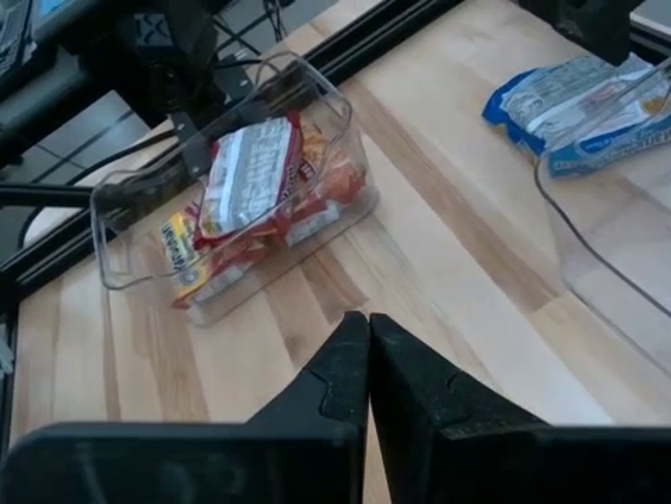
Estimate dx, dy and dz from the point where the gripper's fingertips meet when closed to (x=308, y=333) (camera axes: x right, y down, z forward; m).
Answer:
(-0.033, 0.052, 0.286)

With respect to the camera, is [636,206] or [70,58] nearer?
[636,206]

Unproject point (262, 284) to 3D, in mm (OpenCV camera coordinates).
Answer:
(-72, 32, 444)

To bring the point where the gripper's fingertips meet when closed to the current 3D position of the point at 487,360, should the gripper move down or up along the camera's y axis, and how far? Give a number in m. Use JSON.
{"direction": "down", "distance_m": 0.058}

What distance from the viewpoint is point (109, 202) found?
21.87 inches

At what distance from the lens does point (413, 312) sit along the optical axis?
1.202 ft

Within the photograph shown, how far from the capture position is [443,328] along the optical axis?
1.145 feet

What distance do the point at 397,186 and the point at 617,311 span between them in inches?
8.47

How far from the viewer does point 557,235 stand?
35.4 cm

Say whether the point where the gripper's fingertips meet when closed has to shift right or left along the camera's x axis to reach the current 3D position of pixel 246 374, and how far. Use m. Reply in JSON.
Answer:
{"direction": "left", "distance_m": 0.087}

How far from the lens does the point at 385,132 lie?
49.2 centimetres

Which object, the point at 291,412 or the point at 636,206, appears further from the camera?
the point at 636,206

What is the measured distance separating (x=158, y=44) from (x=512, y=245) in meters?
0.386

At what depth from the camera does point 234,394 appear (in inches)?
15.44

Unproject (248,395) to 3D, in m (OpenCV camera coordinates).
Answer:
(-0.075, 0.123, 0.386)

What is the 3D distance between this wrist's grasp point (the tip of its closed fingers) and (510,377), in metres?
0.240

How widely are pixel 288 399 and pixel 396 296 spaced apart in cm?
32.1

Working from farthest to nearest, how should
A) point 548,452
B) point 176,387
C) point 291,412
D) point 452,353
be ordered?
point 176,387
point 452,353
point 291,412
point 548,452

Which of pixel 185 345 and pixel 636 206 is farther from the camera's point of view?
pixel 185 345

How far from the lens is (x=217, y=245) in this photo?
0.428 m

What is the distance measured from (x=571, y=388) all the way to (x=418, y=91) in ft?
1.134

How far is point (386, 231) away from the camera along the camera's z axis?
42.0 cm

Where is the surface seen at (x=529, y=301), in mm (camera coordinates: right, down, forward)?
(142, 37, 334)

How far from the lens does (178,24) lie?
1.473 feet

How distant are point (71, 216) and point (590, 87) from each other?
2.047 ft

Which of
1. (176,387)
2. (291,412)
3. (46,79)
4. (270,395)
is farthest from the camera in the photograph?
(46,79)

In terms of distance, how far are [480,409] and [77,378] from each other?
0.524m
